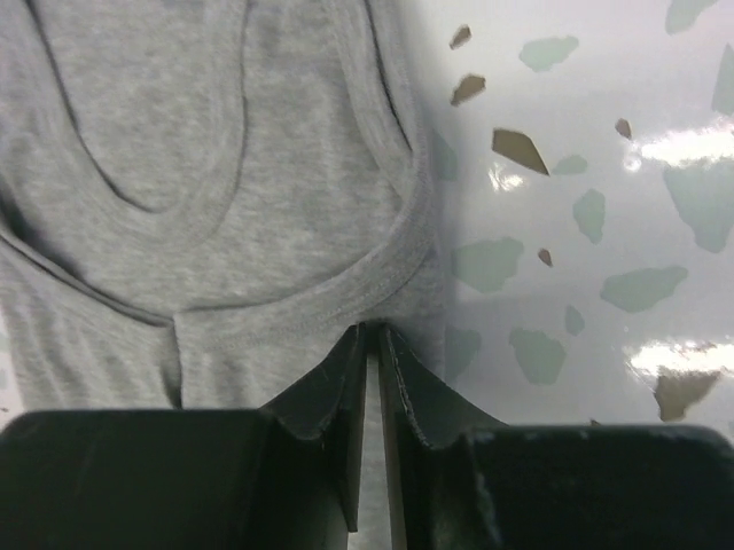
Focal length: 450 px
the spot at pixel (x=99, y=185) camera distance (m) ... 0.18
depth at the spot at pixel (x=372, y=238) (m) ... 0.15
distance camera to the spot at pixel (x=161, y=376) (m) ... 0.19
deeper of the spot at pixel (x=255, y=191) and the spot at pixel (x=496, y=418) ... spot at pixel (x=255, y=191)
the spot at pixel (x=557, y=191) depth value (m) ... 0.12
est. distance the spot at pixel (x=226, y=380) to the spot at pixel (x=372, y=238) (m) ... 0.09
the spot at pixel (x=226, y=380) depth value (m) ... 0.18
